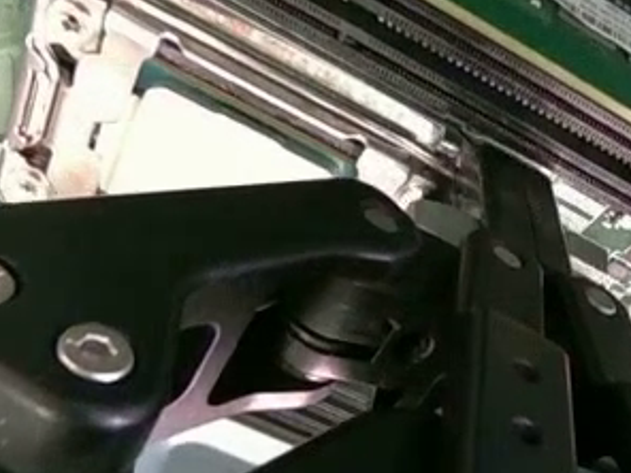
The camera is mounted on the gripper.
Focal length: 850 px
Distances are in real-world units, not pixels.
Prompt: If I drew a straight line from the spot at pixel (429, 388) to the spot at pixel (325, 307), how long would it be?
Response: Approx. 2.0 centimetres.

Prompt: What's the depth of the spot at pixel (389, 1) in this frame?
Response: Approx. 13.3 centimetres.

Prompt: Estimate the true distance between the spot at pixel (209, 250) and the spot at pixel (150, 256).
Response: Approx. 0.7 centimetres.

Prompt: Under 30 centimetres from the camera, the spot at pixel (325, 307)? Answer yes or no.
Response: Yes.

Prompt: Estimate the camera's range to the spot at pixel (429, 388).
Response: Approx. 9.4 centimetres.

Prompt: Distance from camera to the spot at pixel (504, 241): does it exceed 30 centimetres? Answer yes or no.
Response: No.

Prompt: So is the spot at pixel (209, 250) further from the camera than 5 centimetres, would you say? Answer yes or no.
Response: Yes.

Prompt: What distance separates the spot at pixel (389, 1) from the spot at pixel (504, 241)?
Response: Approx. 4.2 centimetres.

